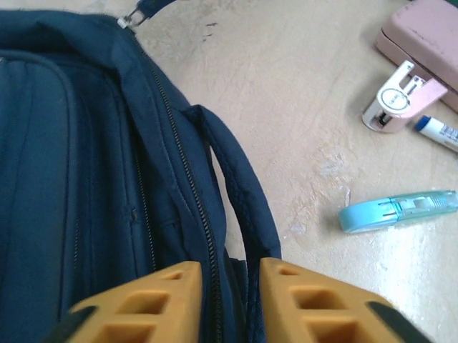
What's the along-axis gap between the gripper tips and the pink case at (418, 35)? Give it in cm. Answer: 19.9 cm
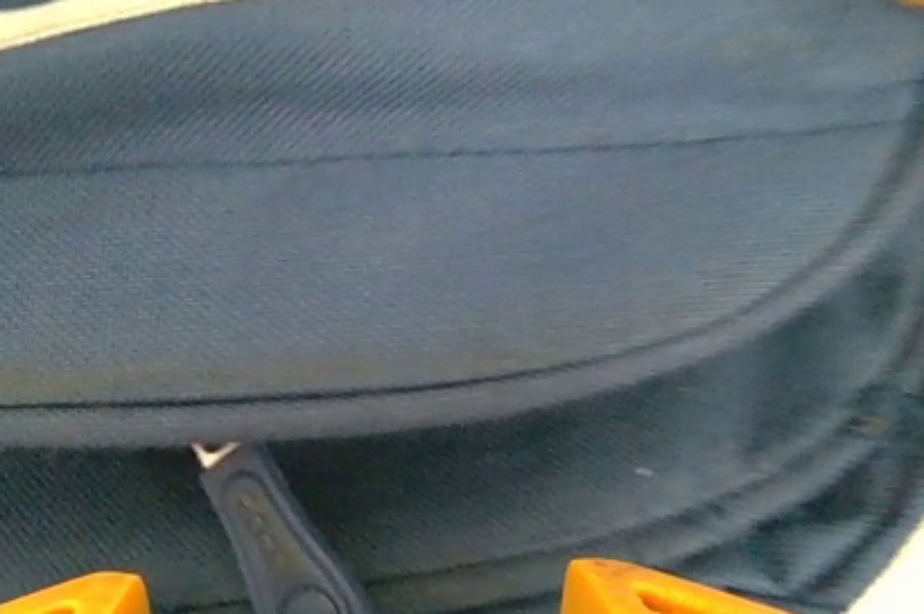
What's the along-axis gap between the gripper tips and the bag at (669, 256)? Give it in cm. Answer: 2.3 cm
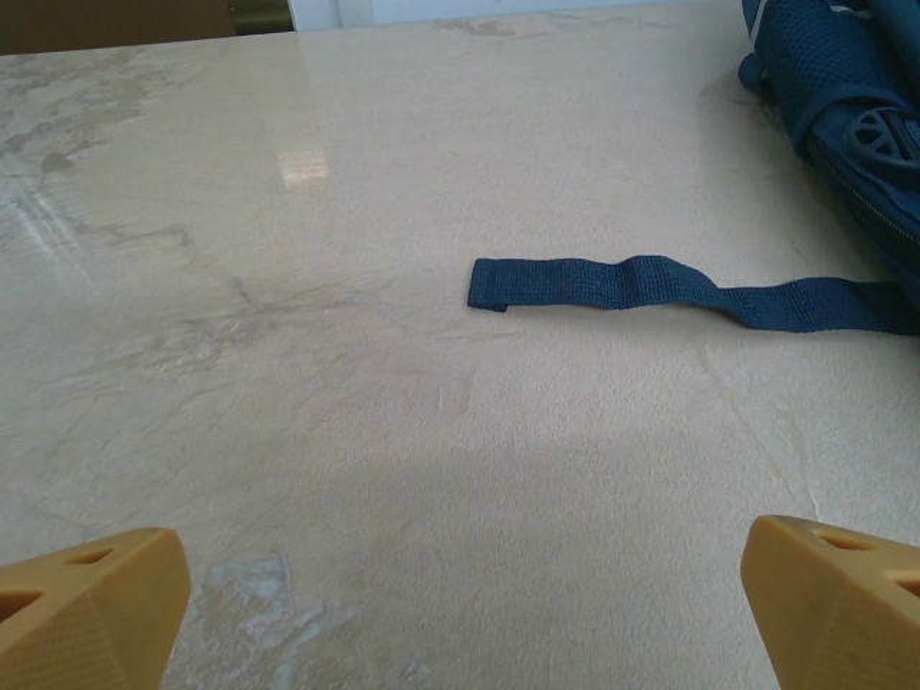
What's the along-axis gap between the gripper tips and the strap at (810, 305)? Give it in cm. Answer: 12.1 cm
